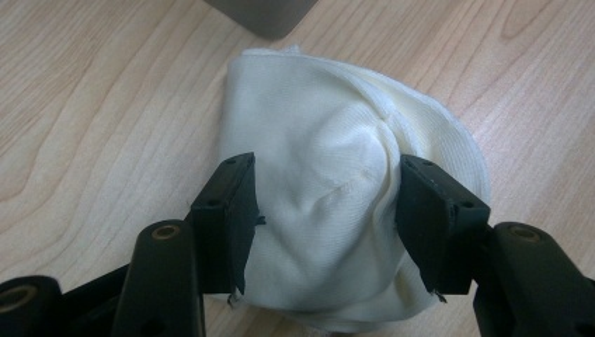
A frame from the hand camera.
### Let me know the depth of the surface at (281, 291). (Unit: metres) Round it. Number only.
0.09

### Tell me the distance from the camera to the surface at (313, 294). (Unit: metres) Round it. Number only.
0.09

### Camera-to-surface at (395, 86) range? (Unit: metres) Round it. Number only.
0.10

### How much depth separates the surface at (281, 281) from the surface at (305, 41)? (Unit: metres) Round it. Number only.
0.03

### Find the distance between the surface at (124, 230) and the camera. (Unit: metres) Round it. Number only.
0.12

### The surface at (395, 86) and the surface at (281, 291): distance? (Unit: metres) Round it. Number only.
0.08

